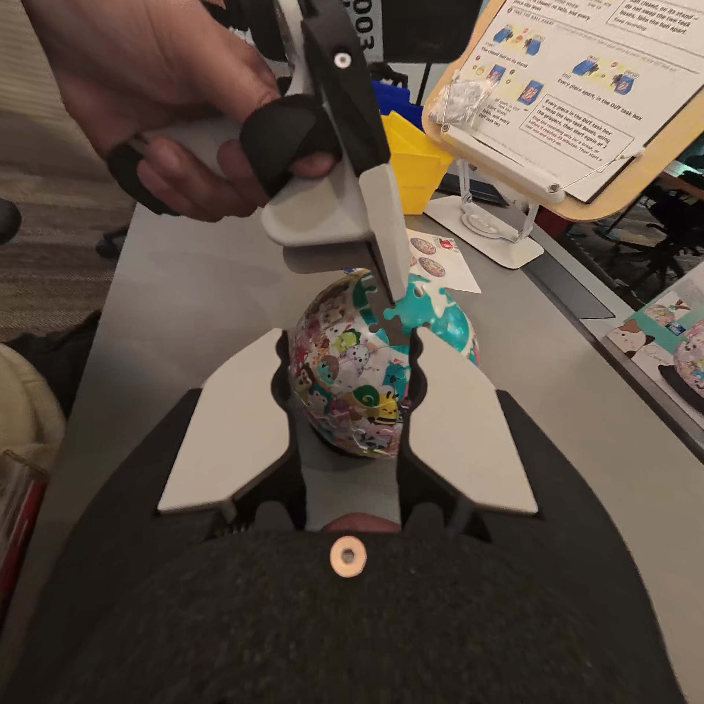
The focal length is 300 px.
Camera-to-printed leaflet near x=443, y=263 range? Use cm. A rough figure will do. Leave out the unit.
46
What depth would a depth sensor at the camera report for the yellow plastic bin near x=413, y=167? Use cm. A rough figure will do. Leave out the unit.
46
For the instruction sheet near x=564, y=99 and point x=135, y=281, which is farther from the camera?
instruction sheet near x=564, y=99
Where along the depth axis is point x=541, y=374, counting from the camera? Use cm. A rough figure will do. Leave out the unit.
35
